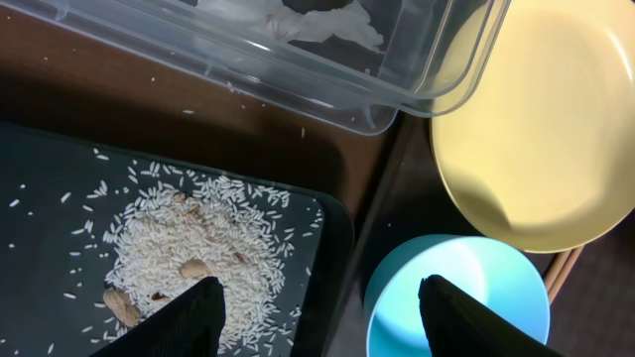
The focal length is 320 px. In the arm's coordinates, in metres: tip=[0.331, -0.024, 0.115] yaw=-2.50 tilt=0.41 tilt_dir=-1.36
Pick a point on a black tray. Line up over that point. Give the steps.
Black tray: at (50, 162)
Going straight down, the gripper lands at: (286, 213)
Error right in the picture ≈ -0.138 m
Error up in the picture ≈ 0.034 m
Picture right, in the arm's axes = (cos(yaw), sin(yaw)) = (cos(-2.50), sin(-2.50)) = (-0.801, -0.598)
Picture up, in the arm's axes = (-sin(yaw), cos(yaw)) = (0.598, -0.801)
Move = error right × picture right + error up × picture up = -0.138 × (-0.801, -0.598) + 0.034 × (0.598, -0.801) = (0.131, 0.055) m
Target = tip + move = (0.331, -0.024) + (0.131, 0.055) = (0.462, 0.031) m
Length of the move = √(0.131² + 0.055²) = 0.142 m
Already lined up (within 0.02 m)? 0.142 ≥ 0.02, so no
